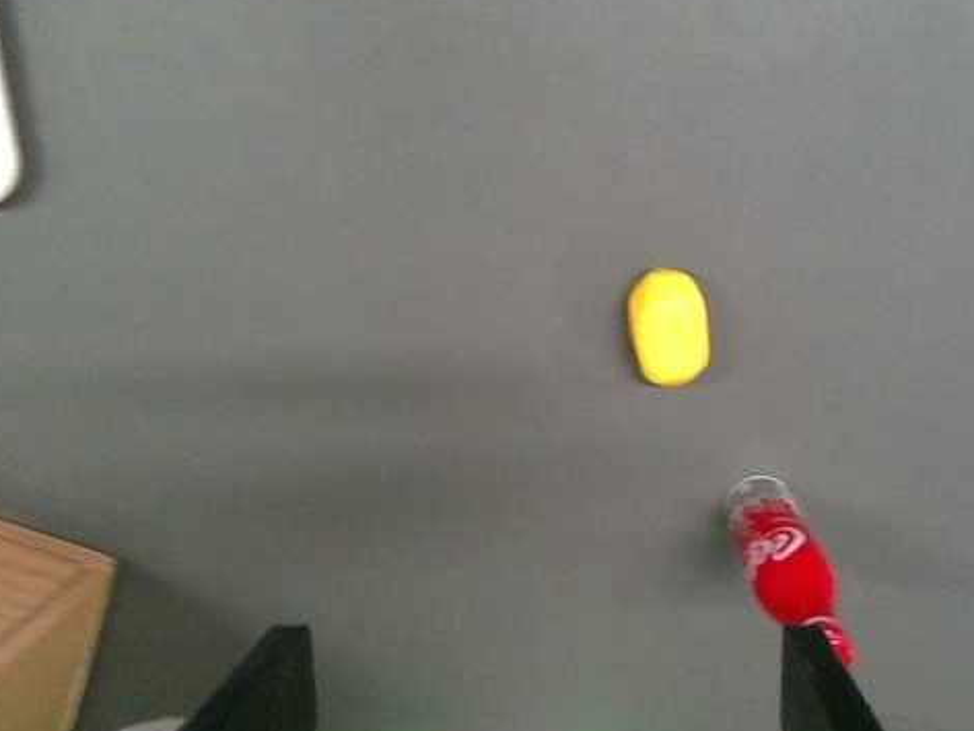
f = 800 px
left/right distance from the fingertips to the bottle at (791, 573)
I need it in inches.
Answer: Something like 5.2 in right.
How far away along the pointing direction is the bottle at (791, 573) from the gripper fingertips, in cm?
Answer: 31.3 cm.
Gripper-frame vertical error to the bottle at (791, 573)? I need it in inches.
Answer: Move 4.4 in down.
